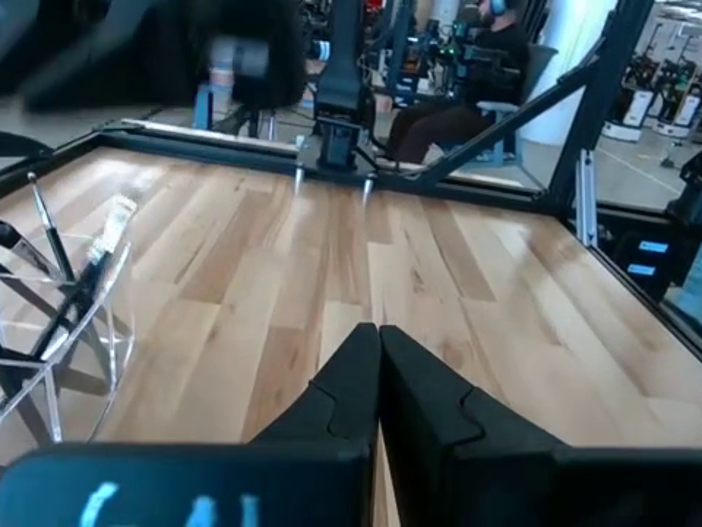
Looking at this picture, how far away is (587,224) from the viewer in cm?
67.6

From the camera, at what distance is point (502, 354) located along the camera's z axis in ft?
1.330

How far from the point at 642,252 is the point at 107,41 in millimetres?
843

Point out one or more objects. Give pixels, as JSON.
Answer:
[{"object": "small clear holder", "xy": [69, 335]}]

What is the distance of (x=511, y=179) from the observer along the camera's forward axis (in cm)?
85.2

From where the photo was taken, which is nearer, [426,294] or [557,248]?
[426,294]

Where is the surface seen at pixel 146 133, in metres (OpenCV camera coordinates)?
(-0.331, -0.209, 0.759)

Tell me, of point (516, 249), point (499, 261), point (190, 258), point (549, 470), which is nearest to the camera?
point (549, 470)

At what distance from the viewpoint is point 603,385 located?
38.9 centimetres

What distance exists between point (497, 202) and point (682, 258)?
0.330 metres

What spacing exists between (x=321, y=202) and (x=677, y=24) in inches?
150.65

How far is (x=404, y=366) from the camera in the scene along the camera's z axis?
0.274 feet

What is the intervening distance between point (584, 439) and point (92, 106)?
358 mm

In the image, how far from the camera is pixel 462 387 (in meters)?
0.075

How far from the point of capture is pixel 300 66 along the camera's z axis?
0.235m

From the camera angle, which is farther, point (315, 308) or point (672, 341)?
point (672, 341)

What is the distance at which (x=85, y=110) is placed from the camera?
0.204 metres

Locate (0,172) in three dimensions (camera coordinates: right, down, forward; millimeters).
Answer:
(-404, -105, 532)
